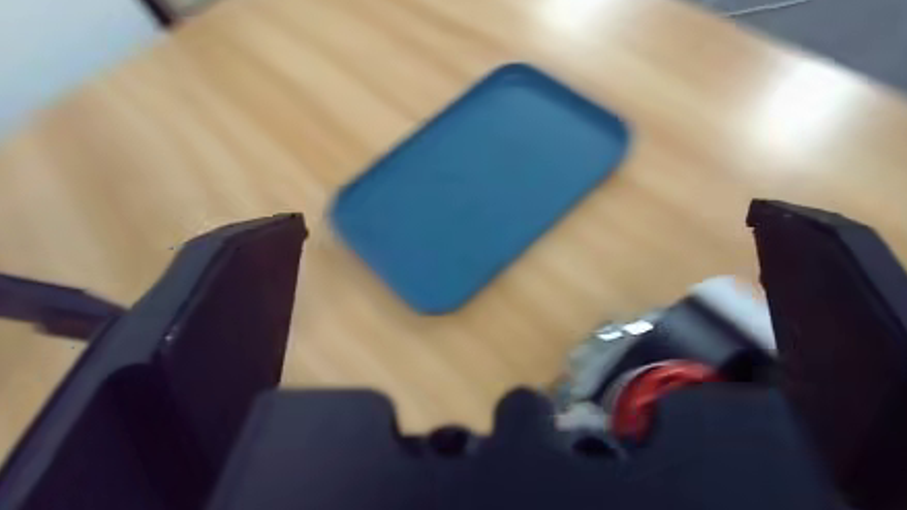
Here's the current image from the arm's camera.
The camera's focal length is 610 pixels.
What's the overall length of the blue tray?
A) 19.3 inches
B) 9.4 inches
C) 4.6 inches
B)
What's the range from the camera to the blue tray?
A) 21.0 inches
B) 35.7 inches
A)
